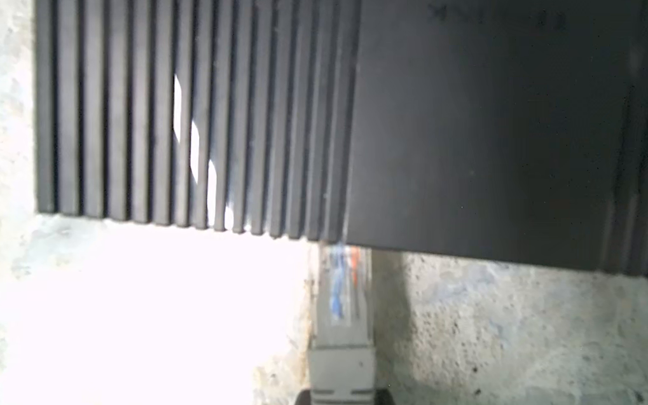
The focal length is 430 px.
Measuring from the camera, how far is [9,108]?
100 millimetres

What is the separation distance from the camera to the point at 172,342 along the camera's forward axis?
0.105 m

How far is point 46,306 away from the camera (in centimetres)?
10.8

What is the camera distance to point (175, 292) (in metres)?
0.103

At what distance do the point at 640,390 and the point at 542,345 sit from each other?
0.022m

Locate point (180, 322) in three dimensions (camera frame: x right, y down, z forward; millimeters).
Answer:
(-33, 26, 104)

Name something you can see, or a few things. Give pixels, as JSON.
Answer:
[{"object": "black ribbed switch", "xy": [474, 90]}]

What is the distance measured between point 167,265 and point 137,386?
30 millimetres

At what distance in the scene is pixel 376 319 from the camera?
0.319 feet

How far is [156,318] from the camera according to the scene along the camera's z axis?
105 mm

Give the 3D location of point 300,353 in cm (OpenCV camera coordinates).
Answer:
(-0.5, 3.2, 10.1)

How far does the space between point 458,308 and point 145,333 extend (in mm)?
72

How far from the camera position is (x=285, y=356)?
102 millimetres

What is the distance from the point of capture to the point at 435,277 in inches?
3.68
